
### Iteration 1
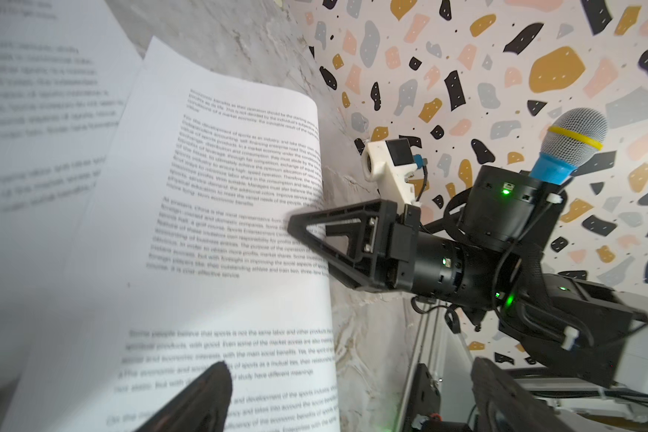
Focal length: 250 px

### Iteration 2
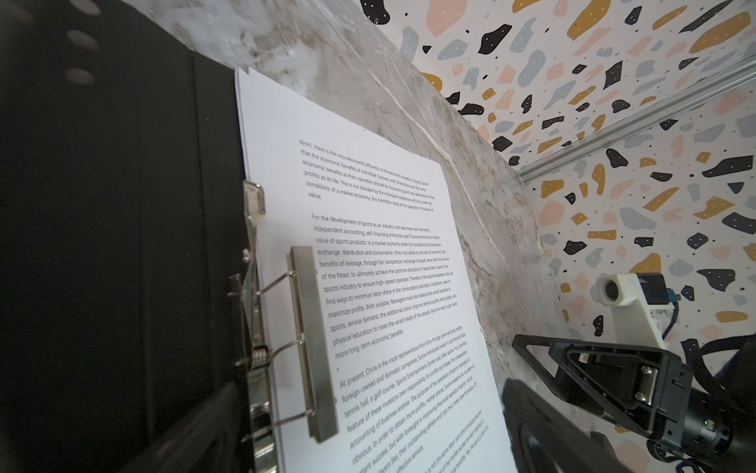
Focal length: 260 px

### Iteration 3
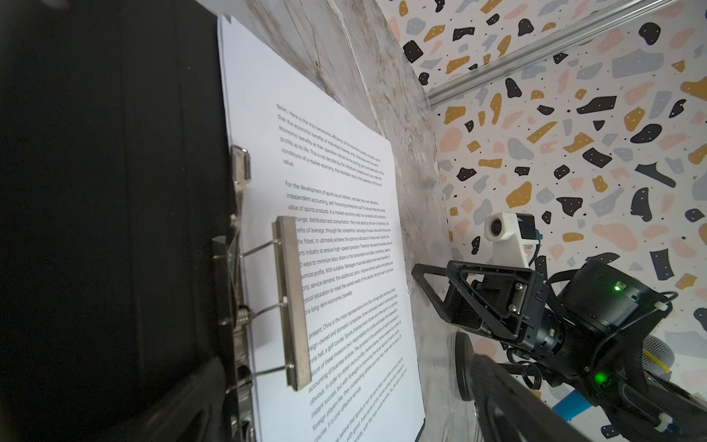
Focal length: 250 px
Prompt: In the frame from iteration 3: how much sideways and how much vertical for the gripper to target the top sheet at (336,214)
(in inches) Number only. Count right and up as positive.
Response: [-0.3, 0.6]

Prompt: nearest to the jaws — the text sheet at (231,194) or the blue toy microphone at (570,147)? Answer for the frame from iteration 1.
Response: text sheet

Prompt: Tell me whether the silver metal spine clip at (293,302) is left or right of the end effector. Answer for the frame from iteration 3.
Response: left

